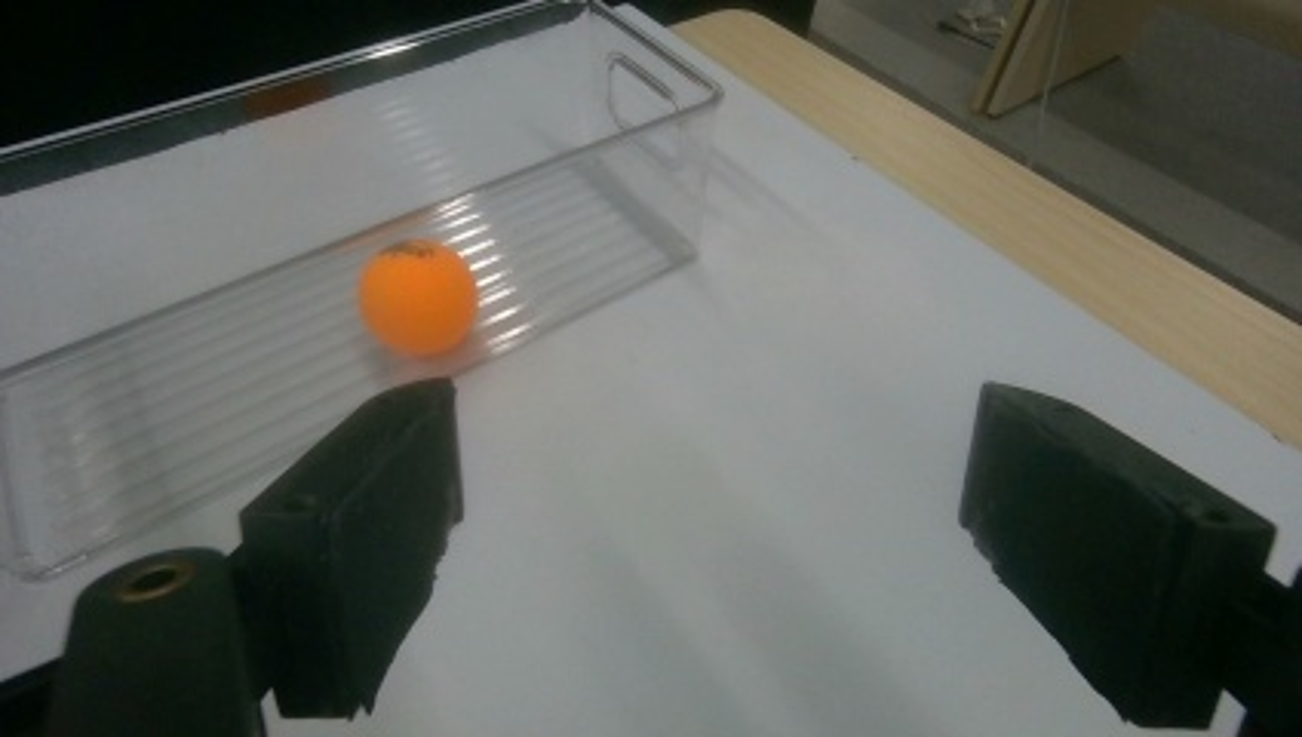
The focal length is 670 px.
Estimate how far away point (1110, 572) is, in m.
0.07
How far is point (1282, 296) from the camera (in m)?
1.21
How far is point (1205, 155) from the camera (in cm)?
145.3
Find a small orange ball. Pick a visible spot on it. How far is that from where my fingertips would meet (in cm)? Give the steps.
Where the fingertips would meet: pixel (702, 407), depth ≈ 11.2 cm
Small orange ball: pixel (419, 293), depth ≈ 22.0 cm
Ahead = object depth - fingertip depth = 22.0 - 11.2 = 10.8 cm
Right of the fingertips ≈ -8.5 cm
Down from the fingertips ≈ -3.1 cm
Straight-line distance = sqrt(ahead^2 + right^2 + down^2) = sqrt(10.8^2 + (-8.5)^2 + (-3.1)^2) = 14.1 cm
